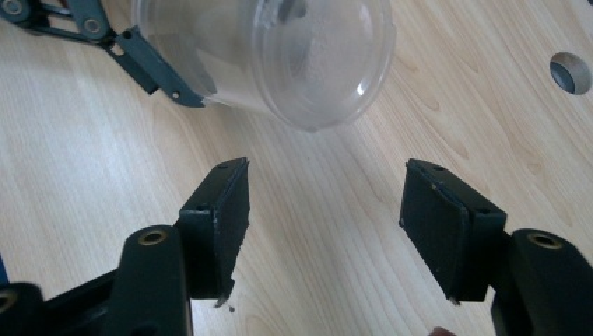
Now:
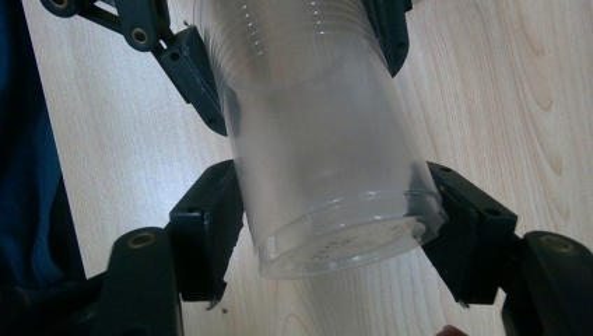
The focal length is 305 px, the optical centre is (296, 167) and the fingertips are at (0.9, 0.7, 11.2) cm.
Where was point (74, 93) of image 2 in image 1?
[15, 193]
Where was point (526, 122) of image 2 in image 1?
[425, 123]
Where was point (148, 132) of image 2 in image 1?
[93, 211]
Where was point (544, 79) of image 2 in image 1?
[426, 87]
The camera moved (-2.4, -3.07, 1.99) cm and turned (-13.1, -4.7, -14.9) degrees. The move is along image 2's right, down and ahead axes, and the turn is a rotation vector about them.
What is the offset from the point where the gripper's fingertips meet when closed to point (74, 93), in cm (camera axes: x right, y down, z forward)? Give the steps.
In image 1: (15, 193)
Lens distortion: small
Without the rotation = (15, 193) rotated by (13.1, 4.7, 14.9) degrees = (61, 56)
Parallax in y = 56 − 93 = -37 px
Pixels from centre = 56 − 167 = -111 px
Depth = (focal length × move down − pixels from centre × move ahead) / parallax = (305 × (-3.07) − (-111) × 1.99) / (-37) = (-936.35 − (-220.89)) / (-37) = -715.46 / (-37) = 19.3 cm
Right of the camera ≈ -14.2 cm
Down from the camera ≈ -4.8 cm
Offset = (right, down, depth) − fingertips = (-14.2, -4.8, 19.3) − (0.9, 0.7, 11.2) = (-15.1, -5.5, 8.1) cm
Between the fingers? no
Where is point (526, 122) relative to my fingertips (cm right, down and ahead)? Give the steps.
In image 1: (425, 123)
Lens distortion: small
Without the rotation = (425, 123) rotated by (13.1, 4.7, 14.9) degrees = (480, 88)
Parallax in x = 480 − 526 = -46 px
Pixels from centre = 480 − 296 = 184 px
Depth = (focal length × move right − pixels from centre × move ahead) / parallax = (305 × (-2.4) − 184 × 1.99) / (-46) = (-732 − 366.16) / (-46) = -1098.16 / (-46) = 23.9 cm
Right of the camera ≈ 18.3 cm
Down from the camera ≈ -3.6 cm
Offset = (right, down, depth) − fingertips = (18.3, -3.6, 23.9) − (0.9, 0.7, 11.2) = (17.4, -4.3, 12.7) cm
Between the fingers? no
